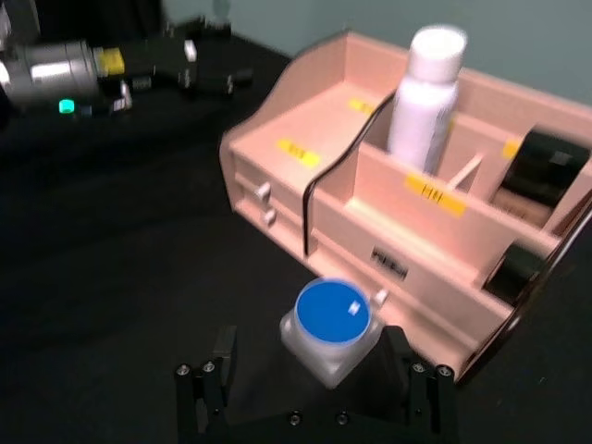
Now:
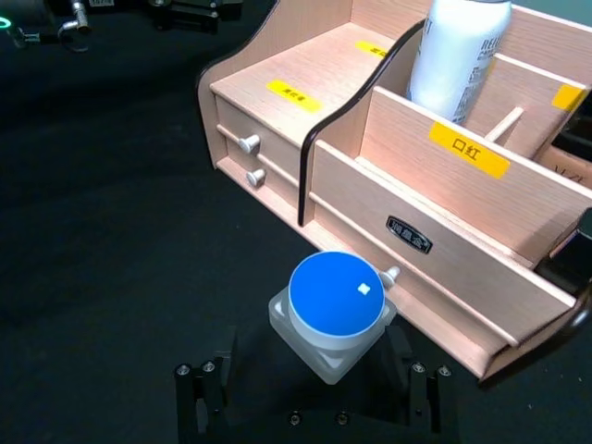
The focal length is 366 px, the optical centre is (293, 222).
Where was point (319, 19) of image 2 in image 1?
[316, 85]
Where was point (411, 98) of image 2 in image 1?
[390, 152]
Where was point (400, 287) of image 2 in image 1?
[389, 305]
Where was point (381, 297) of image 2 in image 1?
[368, 313]
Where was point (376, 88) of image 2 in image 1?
[361, 145]
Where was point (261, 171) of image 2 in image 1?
[272, 213]
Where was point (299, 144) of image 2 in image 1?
[301, 192]
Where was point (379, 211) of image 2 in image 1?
[366, 245]
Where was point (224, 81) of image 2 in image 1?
[240, 142]
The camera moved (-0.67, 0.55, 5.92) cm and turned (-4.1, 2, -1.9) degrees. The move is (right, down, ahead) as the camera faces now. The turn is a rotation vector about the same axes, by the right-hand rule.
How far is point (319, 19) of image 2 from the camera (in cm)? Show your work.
Match in image 1: (316, 85)
Lens distortion: small
Without the rotation = (316, 85) rotated by (4.1, -2, 1.9) degrees = (309, 55)
Shift in y = 55 - 19 = 36 px
Pixels from centre = 55 - 222 = -167 px
Depth = (focal length * move down - pixels from centre * move ahead) / shift = (366 * 0.55 - (-167) * 5.92) / 36 = (201.3 - (-988.64)) / 36 = 1189.94 / 36 = 33.1 cm
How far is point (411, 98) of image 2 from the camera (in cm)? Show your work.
Match in image 1: (390, 152)
Lens distortion: small
Without the rotation = (390, 152) rotated by (4.1, -2, 1.9) degrees = (381, 128)
Shift in x = 381 - 411 = -30 px
Pixels from centre = 381 - 293 = 88 px
Depth = (focal length * move right - pixels from centre * move ahead) / shift = (366 * (-0.67) - 88 * 5.92) / (-30) = (-245.22 - 520.96) / (-30) = -766.18 / (-30) = 25.5 cm
